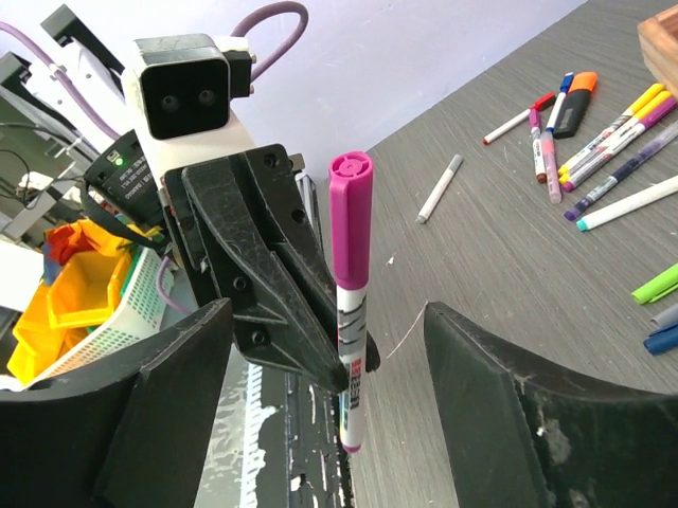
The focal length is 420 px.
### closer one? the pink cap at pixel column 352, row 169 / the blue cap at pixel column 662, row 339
pink cap

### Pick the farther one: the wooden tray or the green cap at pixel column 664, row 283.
wooden tray

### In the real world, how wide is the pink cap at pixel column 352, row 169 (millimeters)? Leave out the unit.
11

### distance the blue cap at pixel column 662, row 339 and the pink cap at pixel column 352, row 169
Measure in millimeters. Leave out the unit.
309

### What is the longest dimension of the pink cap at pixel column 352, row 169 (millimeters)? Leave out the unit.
42

